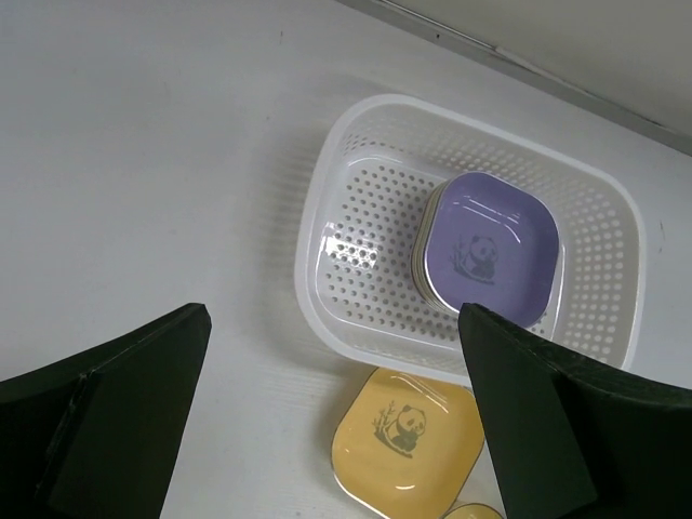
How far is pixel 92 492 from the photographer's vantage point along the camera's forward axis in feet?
0.28

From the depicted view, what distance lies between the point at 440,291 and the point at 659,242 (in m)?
0.36

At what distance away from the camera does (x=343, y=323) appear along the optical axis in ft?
1.39

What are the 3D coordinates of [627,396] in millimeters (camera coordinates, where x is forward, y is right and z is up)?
(68, 45, -21)

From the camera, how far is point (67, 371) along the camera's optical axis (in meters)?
0.09

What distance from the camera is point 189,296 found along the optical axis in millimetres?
392

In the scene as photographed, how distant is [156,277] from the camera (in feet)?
1.27

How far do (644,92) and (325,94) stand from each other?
1.366 ft

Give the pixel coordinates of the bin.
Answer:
(308,270)

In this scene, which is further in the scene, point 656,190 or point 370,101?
point 656,190

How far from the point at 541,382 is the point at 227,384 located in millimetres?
352

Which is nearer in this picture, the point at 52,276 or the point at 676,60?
the point at 52,276

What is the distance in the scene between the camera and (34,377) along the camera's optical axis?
3.29 inches

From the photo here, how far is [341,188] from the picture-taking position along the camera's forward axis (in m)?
0.44

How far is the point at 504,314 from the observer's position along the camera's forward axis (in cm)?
43.2

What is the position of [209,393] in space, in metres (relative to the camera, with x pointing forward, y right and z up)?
(0.389, -0.129, -0.118)

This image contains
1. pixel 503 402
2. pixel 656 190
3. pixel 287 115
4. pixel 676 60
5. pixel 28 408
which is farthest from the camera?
pixel 656 190

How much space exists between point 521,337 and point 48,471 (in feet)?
0.34
